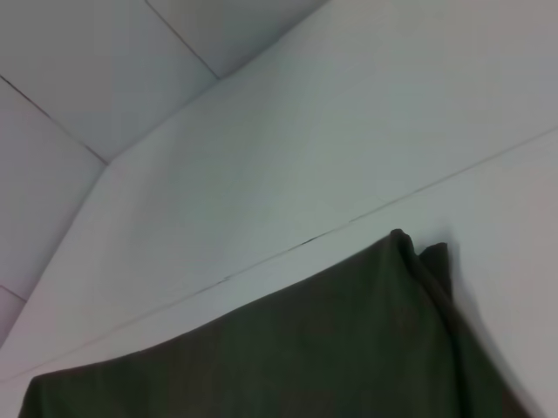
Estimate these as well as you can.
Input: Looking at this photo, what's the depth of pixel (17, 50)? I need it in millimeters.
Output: Around 1124 mm
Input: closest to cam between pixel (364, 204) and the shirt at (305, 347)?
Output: The shirt at (305, 347)
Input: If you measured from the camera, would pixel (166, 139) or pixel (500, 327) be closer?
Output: Pixel (500, 327)
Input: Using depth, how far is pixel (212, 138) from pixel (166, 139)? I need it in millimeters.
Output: Around 227 mm
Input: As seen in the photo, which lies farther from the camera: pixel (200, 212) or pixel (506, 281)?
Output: Pixel (200, 212)
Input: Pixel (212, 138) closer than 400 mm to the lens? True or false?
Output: False
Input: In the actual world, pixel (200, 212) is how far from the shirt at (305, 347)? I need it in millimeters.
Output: Around 355 mm
